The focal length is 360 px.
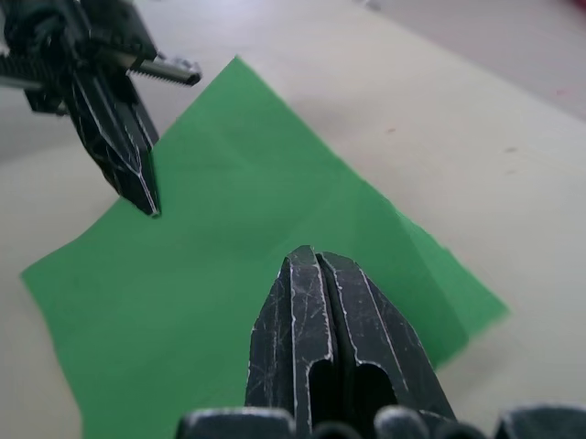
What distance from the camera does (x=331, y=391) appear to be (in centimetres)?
6.0

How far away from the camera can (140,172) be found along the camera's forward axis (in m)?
0.158

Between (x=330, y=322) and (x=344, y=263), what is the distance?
19mm

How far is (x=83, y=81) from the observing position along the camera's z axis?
153 mm

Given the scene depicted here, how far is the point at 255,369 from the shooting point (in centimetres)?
6.1

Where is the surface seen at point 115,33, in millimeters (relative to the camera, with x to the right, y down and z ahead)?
(-82, -85, 162)

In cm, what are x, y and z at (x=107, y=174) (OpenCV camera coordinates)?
(-8.2, -1.9, 15.7)

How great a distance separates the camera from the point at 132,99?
0.564ft

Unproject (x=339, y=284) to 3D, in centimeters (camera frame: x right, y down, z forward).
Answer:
(1.0, 1.4, 7.4)

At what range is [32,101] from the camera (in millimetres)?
167

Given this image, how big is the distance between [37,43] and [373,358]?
18.4cm

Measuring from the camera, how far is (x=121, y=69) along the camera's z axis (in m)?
0.173

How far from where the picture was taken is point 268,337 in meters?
0.065

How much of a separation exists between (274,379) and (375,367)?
17mm

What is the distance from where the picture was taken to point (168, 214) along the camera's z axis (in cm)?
16.5

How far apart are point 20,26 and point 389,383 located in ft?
0.641

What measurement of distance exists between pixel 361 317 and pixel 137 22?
184mm

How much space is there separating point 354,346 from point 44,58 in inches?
6.90
